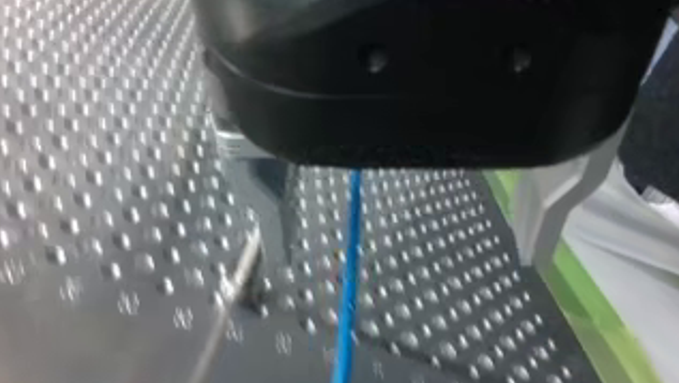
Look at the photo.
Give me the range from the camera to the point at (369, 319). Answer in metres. 0.292 m
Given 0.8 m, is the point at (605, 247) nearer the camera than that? Yes
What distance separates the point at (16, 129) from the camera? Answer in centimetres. 30.6 cm
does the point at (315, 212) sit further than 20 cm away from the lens Yes
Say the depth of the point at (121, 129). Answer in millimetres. 344 mm
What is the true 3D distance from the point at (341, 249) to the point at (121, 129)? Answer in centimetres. 13.1 cm
